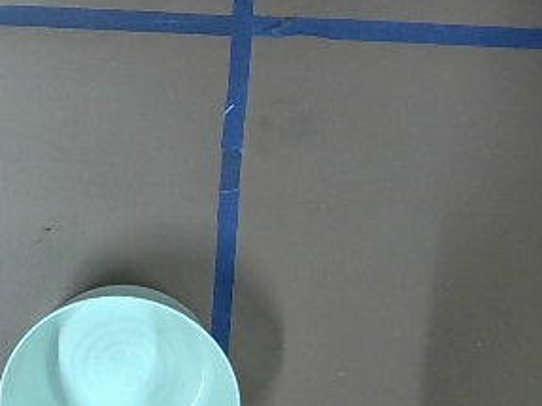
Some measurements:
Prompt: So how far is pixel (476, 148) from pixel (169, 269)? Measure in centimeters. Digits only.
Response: 16.8

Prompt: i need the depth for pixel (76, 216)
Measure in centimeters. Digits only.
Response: 44.6

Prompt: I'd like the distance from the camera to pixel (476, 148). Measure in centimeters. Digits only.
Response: 45.5

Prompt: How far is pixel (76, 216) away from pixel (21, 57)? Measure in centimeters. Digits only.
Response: 8.6

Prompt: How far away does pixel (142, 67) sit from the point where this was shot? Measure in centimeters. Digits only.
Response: 42.8

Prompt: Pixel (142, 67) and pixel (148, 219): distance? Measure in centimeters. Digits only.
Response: 7.9

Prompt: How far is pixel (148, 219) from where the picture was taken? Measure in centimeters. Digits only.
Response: 45.0

